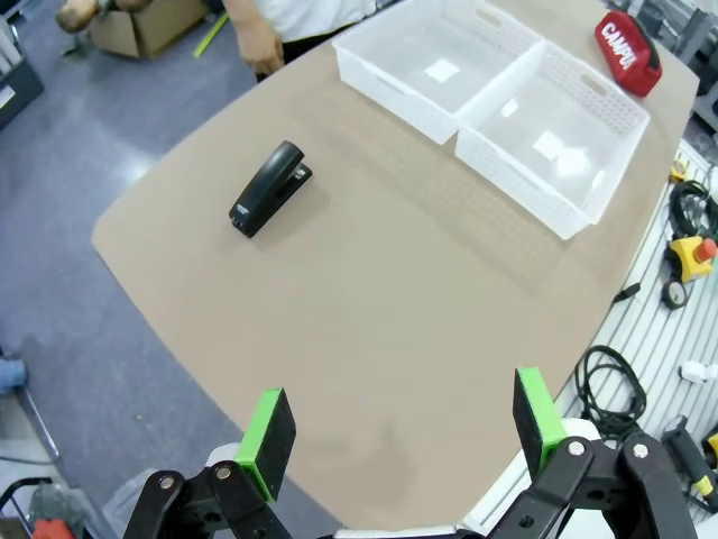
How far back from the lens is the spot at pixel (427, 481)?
0.395 m, roughly.
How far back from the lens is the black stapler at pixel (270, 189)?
0.459 m, roughly.
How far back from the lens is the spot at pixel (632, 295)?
0.609 m, roughly.
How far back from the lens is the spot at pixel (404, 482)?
0.395 m, roughly.
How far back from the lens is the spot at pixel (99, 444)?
1.186 m, roughly.
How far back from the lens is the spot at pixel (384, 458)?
0.404 m, roughly.
